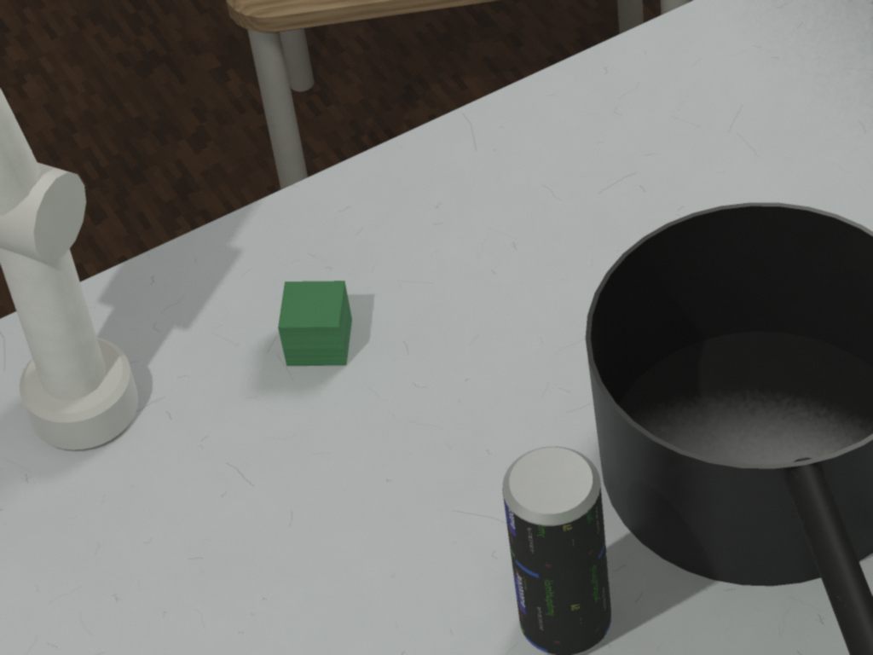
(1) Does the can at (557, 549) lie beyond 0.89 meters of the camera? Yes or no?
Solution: yes
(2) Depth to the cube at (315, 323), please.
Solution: 1.6 meters
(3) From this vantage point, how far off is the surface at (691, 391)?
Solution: 1.5 meters
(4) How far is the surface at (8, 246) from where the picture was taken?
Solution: 1.4 meters
